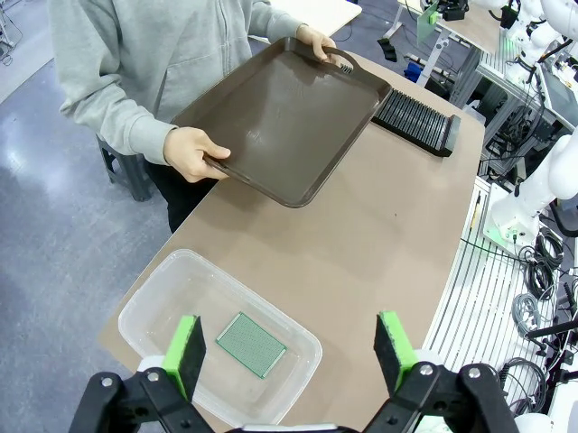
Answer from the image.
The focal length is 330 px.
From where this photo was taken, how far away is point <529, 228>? Close to 87.5 centimetres.
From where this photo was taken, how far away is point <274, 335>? Close to 61.3 centimetres.
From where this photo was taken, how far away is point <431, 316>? Close to 66.8 centimetres.
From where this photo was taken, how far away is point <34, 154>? Close to 170.1 centimetres.
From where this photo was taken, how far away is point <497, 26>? Close to 158.3 centimetres.
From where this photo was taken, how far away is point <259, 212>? Close to 73.6 centimetres.
